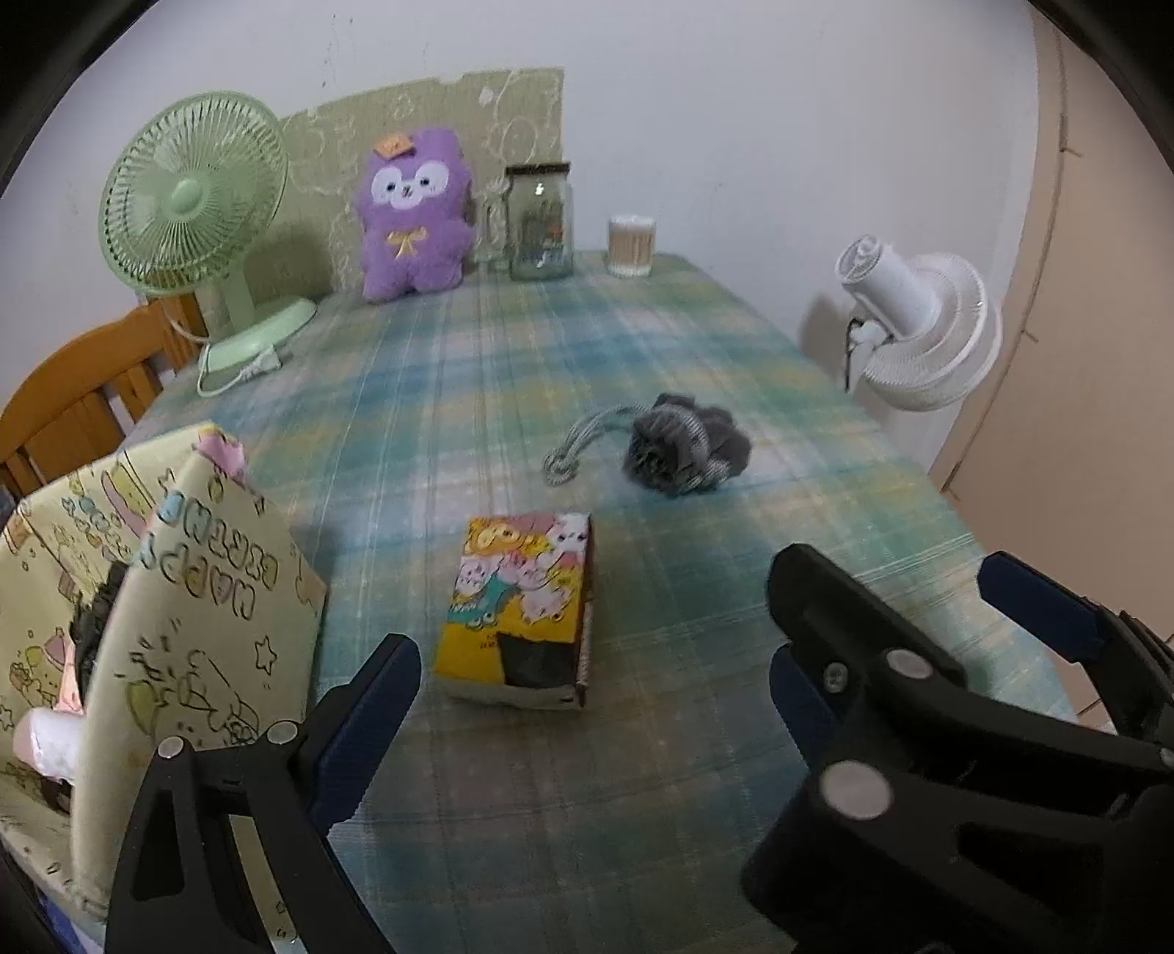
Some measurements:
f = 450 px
1. What does the cartoon-printed box measure across in inches? Reply in plain English.
Something like 2.0 inches.
2. Which is farther out, the purple plush toy or the white fan? Reply in plain English.
I think the white fan.
